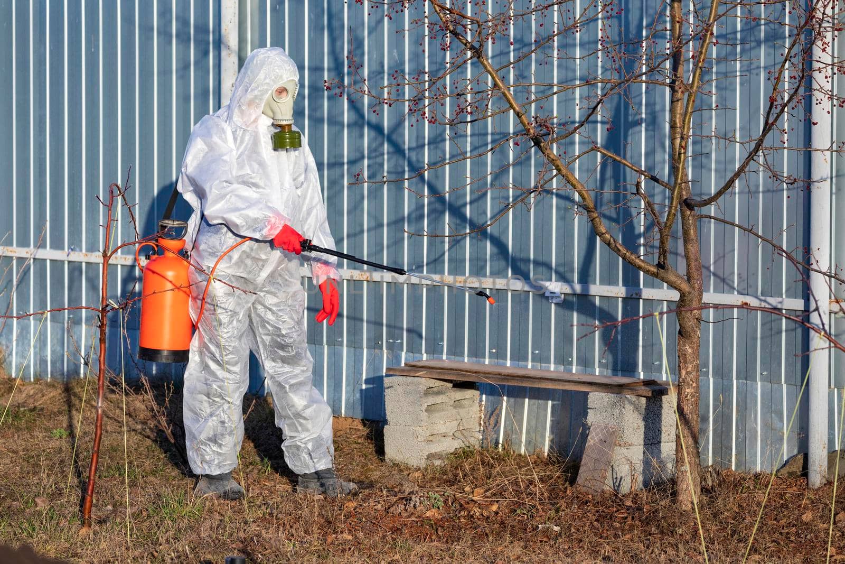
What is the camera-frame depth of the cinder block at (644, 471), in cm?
975.0
